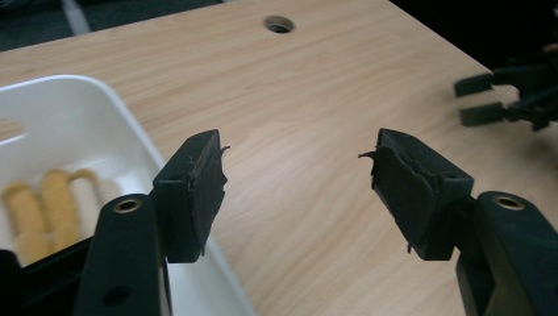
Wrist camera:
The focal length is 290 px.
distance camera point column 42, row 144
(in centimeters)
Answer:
About 23.4 centimetres.
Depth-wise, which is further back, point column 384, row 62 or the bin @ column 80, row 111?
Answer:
Point column 384, row 62.
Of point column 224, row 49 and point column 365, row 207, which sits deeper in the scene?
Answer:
Point column 224, row 49.
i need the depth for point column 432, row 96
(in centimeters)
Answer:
About 41.6 centimetres.
